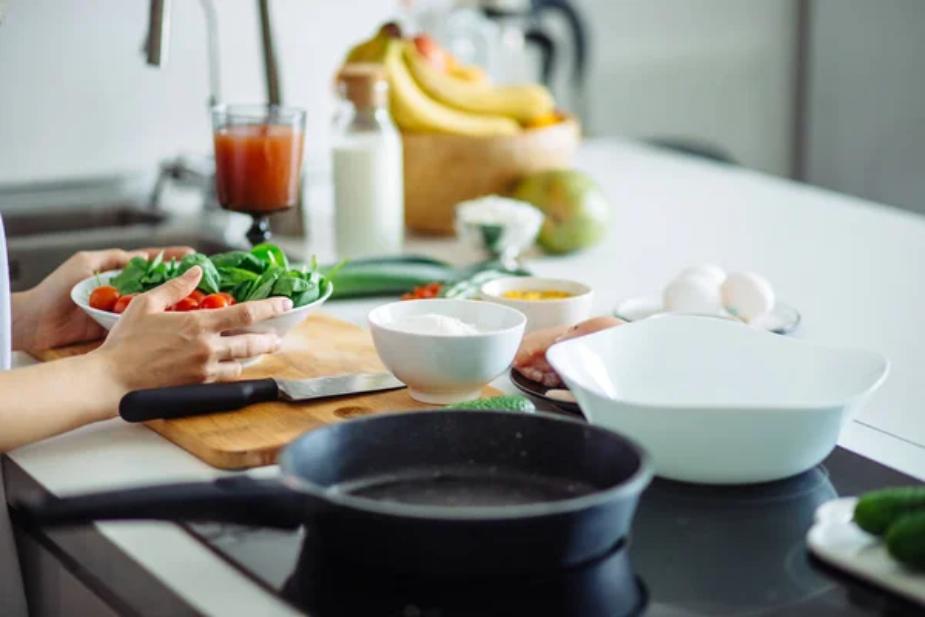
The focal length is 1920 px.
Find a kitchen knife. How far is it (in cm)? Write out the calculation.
Location: (245, 395)
Edge pixels: (119, 407), (396, 380)
Apparent size = sqrt((396 - 119)**2 + (407 - 380)**2) = 278 px
Actual size ~ 22.0 cm
Distance = focal length * actual size / apparent size = 1920 * 22.0 / 278 = 151.9 cm
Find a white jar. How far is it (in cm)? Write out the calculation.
Location: (367, 168)
Edge pixels: (364, 64), (370, 255)
Apparent size = sqrt((370 - 364)**2 + (255 - 64)**2) = 191 px
Actual size ~ 21.3 cm
Distance = focal length * actual size / apparent size = 1920 * 21.3 / 191 = 214.1 cm
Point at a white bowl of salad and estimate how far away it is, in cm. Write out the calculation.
Location: (213, 284)
Edge pixels: (71, 290), (330, 284)
Apparent size = sqrt((330 - 71)**2 + (290 - 284)**2) = 259 px
Actual size ~ 22.3 cm
Distance = focal length * actual size / apparent size = 1920 * 22.3 / 259 = 165.3 cm
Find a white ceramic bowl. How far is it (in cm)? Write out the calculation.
Location: (717, 394)
Edge pixels: (560, 375), (856, 409)
Apparent size = sqrt((856 - 560)**2 + (409 - 375)**2) = 298 px
Actual size ~ 22.6 cm
Distance = focal length * actual size / apparent size = 1920 * 22.6 / 298 = 145.6 cm
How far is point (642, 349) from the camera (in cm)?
151.0
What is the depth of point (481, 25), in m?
3.188
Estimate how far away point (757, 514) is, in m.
1.348
